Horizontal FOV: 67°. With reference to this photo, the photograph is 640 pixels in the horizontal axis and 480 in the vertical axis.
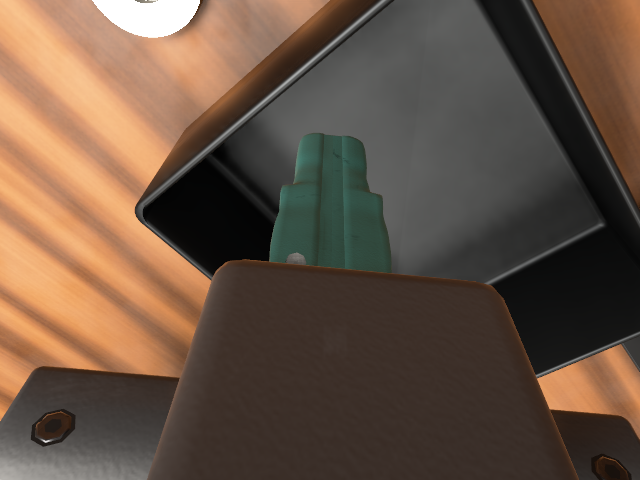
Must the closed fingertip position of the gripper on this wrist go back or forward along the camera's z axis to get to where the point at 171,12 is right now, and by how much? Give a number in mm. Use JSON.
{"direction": "forward", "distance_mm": 79}

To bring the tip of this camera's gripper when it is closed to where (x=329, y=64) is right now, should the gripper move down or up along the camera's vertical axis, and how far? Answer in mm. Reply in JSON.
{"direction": "up", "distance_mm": 66}

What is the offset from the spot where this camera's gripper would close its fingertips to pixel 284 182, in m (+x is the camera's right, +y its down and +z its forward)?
(-0.026, -0.008, 0.136)

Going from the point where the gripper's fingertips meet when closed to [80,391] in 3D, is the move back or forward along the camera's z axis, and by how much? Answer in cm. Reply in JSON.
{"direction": "back", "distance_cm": 10.5}

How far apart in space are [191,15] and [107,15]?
4.3 cm

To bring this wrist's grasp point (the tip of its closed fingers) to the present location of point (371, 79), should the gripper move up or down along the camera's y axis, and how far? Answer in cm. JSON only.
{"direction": "up", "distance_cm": 5.9}

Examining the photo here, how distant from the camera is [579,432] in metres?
0.063

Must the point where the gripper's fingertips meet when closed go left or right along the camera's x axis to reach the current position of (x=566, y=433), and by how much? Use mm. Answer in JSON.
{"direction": "right", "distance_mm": 29}

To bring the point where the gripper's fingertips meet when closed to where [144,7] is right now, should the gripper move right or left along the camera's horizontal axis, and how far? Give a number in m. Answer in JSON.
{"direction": "left", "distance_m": 0.092}

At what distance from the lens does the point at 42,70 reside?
272 millimetres

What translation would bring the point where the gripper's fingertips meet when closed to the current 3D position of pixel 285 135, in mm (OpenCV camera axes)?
(-24, -33, 118)

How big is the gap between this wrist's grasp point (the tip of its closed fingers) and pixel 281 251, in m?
0.069

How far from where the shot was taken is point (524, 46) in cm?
20.7

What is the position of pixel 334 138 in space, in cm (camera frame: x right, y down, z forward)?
(0.5, -3.3, 15.8)

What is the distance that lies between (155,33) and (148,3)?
0.014 m

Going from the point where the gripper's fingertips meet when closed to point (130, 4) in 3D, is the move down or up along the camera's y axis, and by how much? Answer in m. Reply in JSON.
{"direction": "up", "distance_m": 0.090}

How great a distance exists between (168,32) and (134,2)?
2.0 centimetres

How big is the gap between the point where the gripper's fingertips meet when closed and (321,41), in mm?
49

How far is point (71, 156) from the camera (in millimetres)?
303

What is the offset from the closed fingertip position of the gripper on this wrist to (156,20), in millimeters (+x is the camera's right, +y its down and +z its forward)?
(-88, -84, 81)
